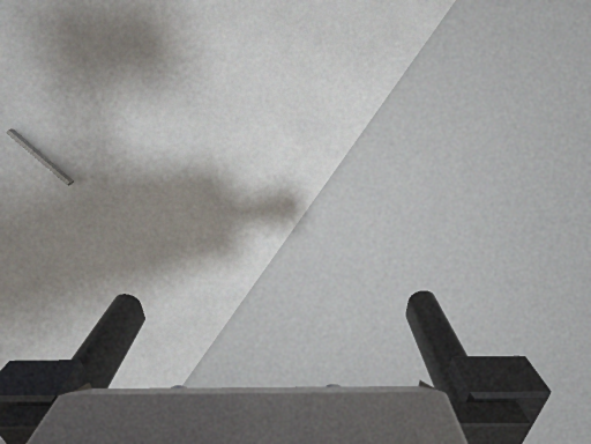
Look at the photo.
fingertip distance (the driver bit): 201 mm
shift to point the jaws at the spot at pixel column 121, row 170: Left 114 mm and up 13 mm
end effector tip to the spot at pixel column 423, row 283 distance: 181 mm
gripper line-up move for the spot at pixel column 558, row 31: Right 193 mm and up 98 mm
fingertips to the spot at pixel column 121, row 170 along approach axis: 121 mm
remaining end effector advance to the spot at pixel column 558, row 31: 171 mm
